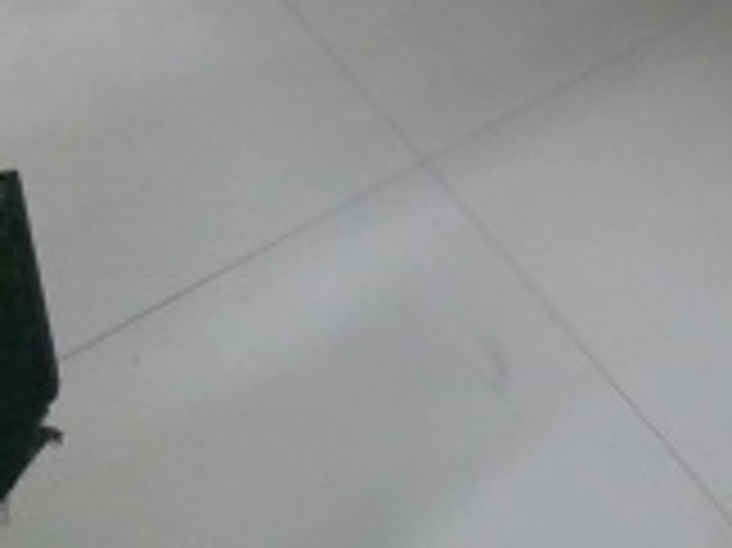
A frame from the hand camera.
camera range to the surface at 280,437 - 18 cm.
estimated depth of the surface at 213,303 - 19 cm.
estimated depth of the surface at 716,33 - 26 cm.
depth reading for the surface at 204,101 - 22 cm.
